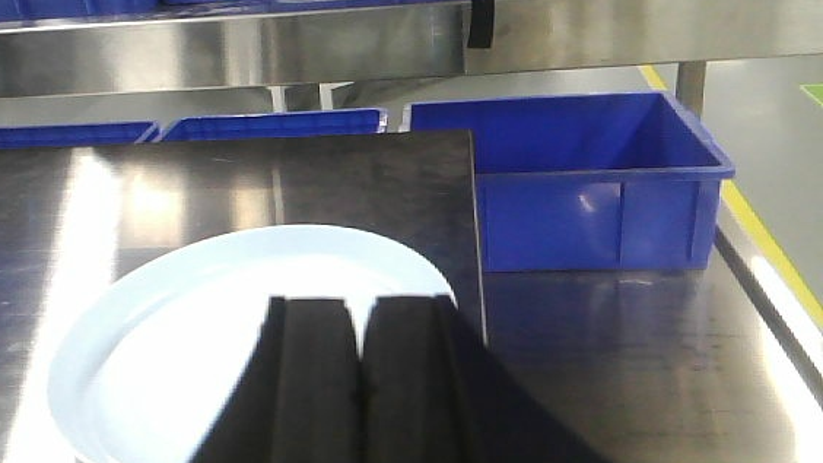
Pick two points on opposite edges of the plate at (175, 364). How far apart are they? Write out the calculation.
True span ≈ 16.5 cm
Edge pixels: (69, 439), (366, 232)
Span in pixels = √((366 - 69)² + (439 - 232)²) = 362 px
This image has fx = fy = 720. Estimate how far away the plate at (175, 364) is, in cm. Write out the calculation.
Distance from the camera = focal length · true span / span in pixels = 720 · 16.5 / 362 = 32.8 cm
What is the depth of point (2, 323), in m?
0.38
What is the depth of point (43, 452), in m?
0.29
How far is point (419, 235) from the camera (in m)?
0.41
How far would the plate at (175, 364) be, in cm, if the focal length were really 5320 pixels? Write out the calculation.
Distance from the camera = focal length · true span / span in pixels = 5320 · 16.5 / 362 = 242.5 cm
